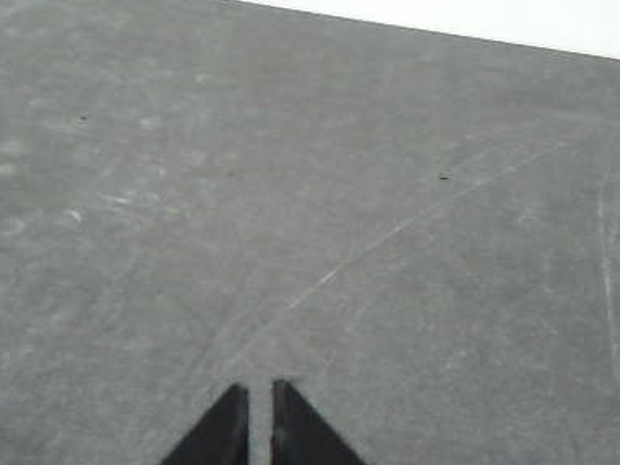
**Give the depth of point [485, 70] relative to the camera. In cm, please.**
The camera is separated from point [485, 70] by 64.0 centimetres.

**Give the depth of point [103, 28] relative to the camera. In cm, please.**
The camera is separated from point [103, 28] by 58.8 centimetres.

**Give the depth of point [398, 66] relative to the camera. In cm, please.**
The camera is separated from point [398, 66] by 61.6 centimetres.

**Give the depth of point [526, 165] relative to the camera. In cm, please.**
The camera is separated from point [526, 165] by 49.3 centimetres.

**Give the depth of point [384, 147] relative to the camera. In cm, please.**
The camera is separated from point [384, 147] by 48.5 centimetres.

